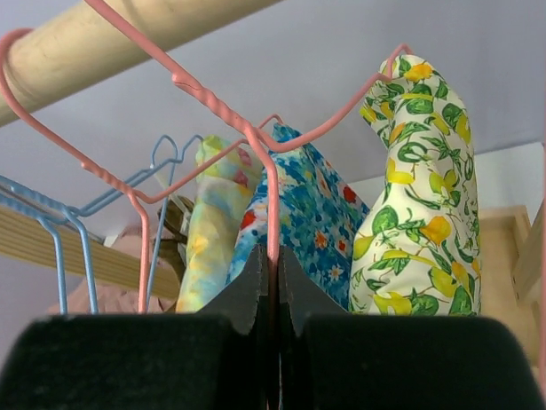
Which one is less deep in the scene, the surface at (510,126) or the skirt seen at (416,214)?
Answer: the skirt seen at (416,214)
